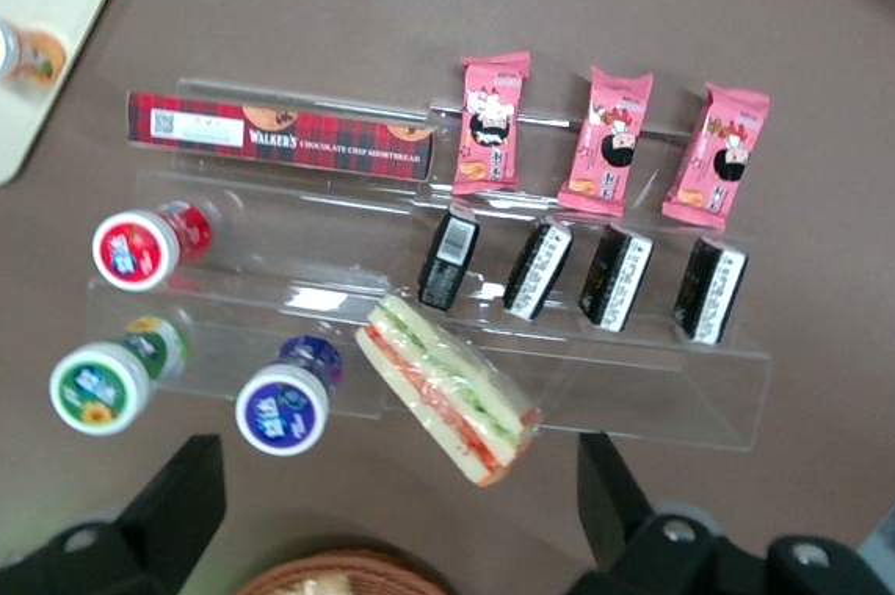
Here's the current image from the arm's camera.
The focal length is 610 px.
Estimate the distance between the camera and the sandwich seen at (474, 411). Use meters.
Answer:
It's about 0.369 m away.
How wide is the sandwich seen at (474, 411) where the fingers would close on it (meters)?
Answer:
Looks like 0.057 m.
